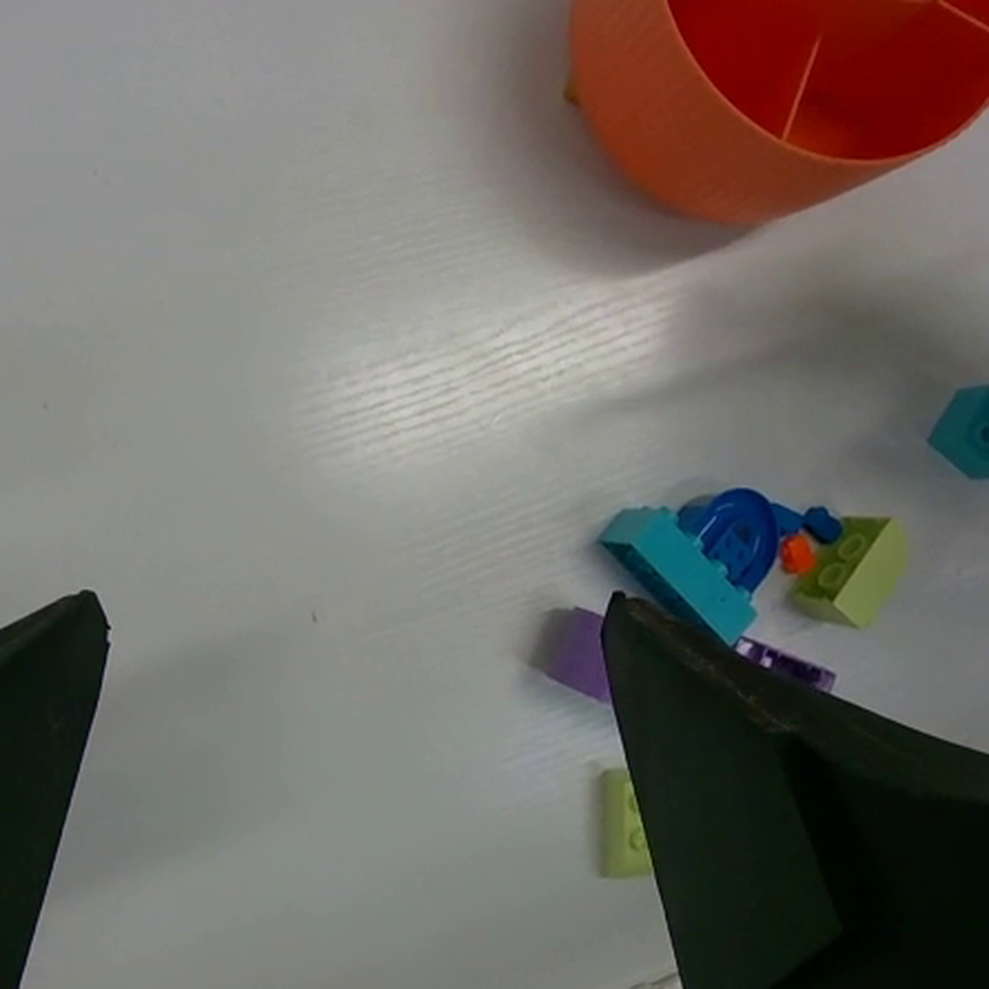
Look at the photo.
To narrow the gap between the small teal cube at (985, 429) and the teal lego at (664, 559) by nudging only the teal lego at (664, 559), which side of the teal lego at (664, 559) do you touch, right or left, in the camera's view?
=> Left
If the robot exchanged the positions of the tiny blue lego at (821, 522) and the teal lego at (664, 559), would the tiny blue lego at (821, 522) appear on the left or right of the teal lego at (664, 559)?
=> Left
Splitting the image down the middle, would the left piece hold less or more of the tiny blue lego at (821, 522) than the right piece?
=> Less
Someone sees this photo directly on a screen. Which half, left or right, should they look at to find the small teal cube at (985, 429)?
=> Right
